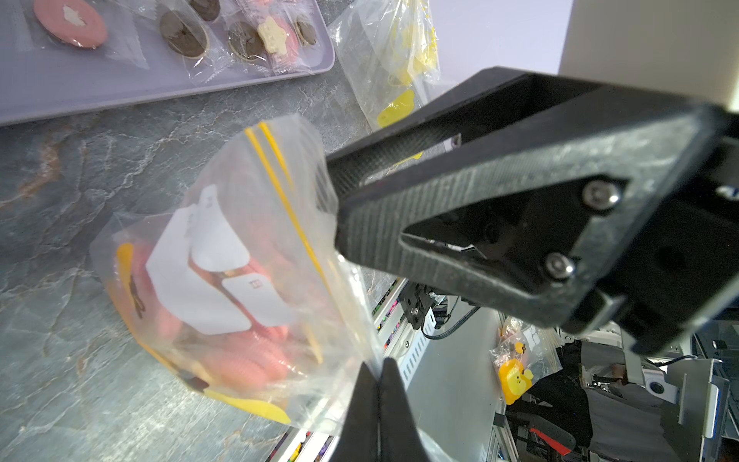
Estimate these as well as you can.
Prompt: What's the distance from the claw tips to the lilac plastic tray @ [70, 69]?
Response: 251 mm

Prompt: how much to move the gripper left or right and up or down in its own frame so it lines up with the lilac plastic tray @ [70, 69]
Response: 193 mm left, 97 mm up

